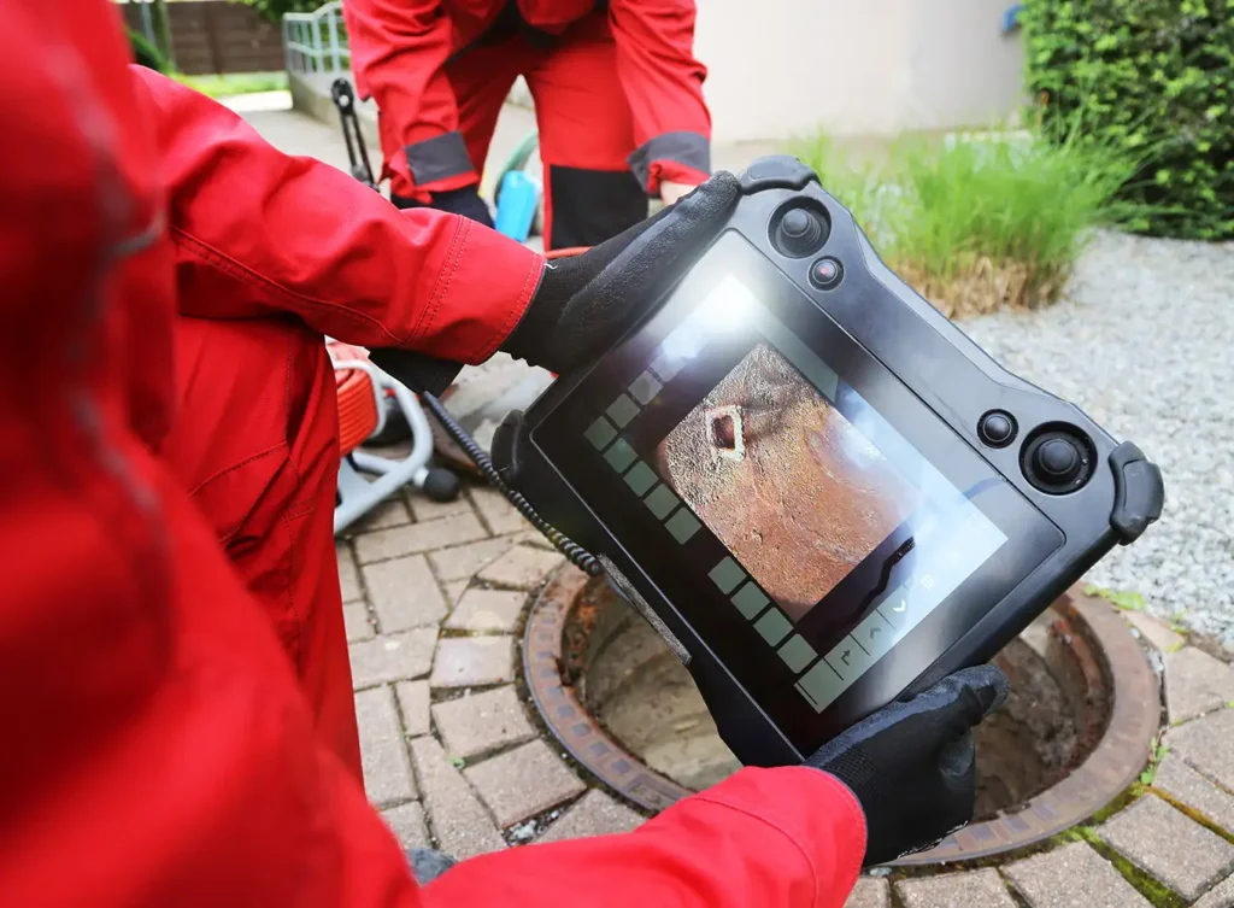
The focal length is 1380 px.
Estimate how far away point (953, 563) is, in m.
0.682
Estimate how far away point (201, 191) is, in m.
0.667
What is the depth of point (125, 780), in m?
0.430
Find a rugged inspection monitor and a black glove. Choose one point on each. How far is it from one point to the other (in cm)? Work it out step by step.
Rugged inspection monitor: pixel (820, 478), depth ≈ 71.4 cm
Black glove: pixel (593, 292), depth ≈ 73.3 cm
Gap across the image ≈ 15.4 cm
Depth gap = 73.3 - 71.4 = 1.9 cm
Distance = √(gap across the image² + depth gap²) = √(15.4² + 1.9²) = 15.5 cm
